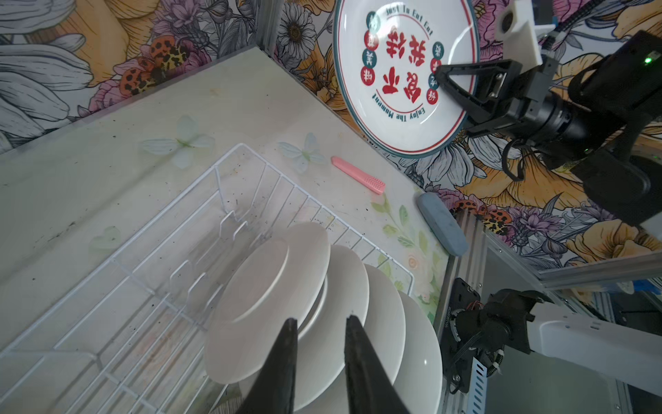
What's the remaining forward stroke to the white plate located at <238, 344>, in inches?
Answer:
The white plate located at <238, 344> is 3.3 in ahead.
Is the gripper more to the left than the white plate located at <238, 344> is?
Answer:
No
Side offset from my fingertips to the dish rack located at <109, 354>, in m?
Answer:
That's 0.258 m left.
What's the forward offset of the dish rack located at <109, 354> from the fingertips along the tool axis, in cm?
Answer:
Around 11.6 cm to go.
